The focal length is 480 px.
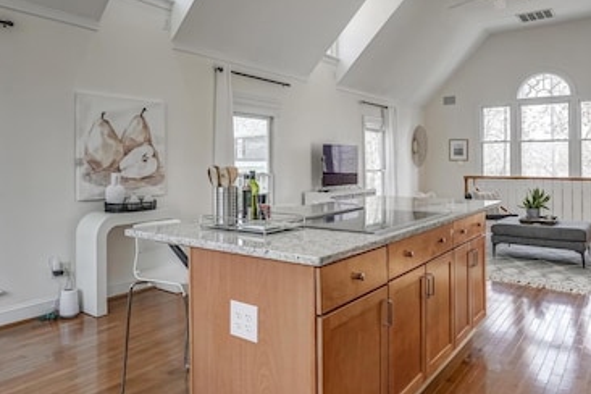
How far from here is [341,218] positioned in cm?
251

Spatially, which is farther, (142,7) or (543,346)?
(142,7)

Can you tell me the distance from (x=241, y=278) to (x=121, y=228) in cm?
280

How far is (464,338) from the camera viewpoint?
2.99 metres

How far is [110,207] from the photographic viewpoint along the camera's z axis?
4.06m

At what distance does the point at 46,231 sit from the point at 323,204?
7.65 ft

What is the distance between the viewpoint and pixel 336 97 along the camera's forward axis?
293 inches

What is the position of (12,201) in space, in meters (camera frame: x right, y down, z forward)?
(-2.18, 0.03, 3.60)

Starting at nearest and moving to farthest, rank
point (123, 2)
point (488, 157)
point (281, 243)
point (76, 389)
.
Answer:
point (281, 243), point (76, 389), point (123, 2), point (488, 157)

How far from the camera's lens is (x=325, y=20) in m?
5.76

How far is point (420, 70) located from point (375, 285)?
23.8ft

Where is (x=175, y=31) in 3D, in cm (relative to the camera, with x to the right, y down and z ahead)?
(-120, -164, 463)

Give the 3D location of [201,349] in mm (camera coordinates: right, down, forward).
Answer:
(-388, 616, 1973)

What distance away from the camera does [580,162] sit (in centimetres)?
864

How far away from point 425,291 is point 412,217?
0.39 metres

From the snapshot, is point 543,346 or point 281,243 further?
point 543,346

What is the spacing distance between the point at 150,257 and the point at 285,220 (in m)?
2.60

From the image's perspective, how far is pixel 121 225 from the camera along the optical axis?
412 centimetres

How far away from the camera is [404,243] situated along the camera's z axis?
2.21m

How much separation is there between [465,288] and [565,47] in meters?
7.43

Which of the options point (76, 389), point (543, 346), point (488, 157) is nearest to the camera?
point (76, 389)

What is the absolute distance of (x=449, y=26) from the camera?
309 inches

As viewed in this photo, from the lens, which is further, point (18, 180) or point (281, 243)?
point (18, 180)
